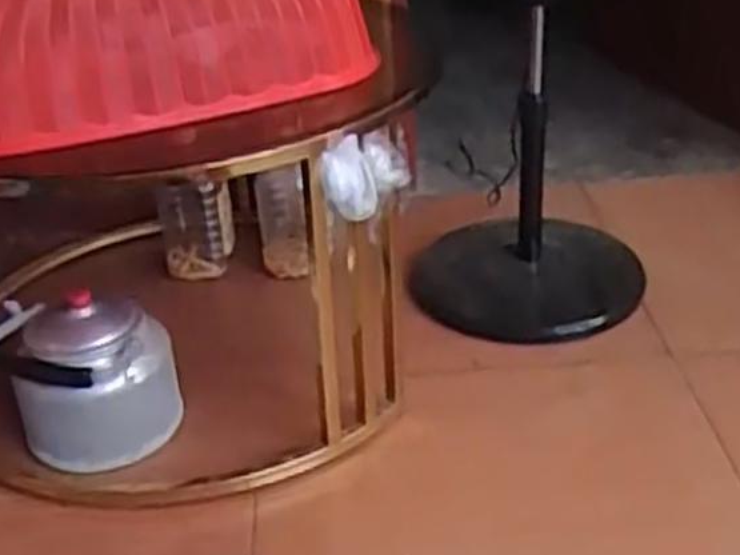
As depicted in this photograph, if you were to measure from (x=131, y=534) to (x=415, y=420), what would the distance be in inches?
15.27

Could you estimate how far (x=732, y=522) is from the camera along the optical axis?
3.802 feet

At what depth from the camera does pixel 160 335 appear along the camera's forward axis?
52.46 inches

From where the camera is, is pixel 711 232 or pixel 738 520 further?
pixel 711 232

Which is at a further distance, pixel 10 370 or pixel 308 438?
pixel 308 438

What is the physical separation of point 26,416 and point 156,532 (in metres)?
0.230

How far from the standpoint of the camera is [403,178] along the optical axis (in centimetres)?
119.8

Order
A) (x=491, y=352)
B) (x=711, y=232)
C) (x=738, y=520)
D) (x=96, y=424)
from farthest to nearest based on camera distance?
(x=711, y=232) > (x=491, y=352) > (x=96, y=424) > (x=738, y=520)

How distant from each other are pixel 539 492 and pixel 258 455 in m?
0.378

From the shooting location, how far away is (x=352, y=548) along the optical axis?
118.0 cm

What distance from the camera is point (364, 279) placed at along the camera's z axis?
1560 millimetres

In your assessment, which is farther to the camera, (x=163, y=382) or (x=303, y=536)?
(x=163, y=382)

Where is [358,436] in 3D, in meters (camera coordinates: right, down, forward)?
(-0.016, 0.204, 1.335)

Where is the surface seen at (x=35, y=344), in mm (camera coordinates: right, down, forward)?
(-407, 82, 1255)

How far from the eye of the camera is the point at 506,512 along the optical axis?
120.0 centimetres

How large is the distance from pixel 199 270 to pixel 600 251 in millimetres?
643

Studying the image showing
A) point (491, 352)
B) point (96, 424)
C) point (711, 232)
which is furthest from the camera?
point (711, 232)

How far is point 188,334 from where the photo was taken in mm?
1575

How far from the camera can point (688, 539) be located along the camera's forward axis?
1136 mm

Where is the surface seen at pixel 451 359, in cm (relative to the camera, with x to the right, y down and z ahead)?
(11.7, 11.7, 149.3)

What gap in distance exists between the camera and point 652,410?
1354mm

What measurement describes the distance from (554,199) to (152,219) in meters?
0.725

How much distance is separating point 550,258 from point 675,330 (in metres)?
0.224
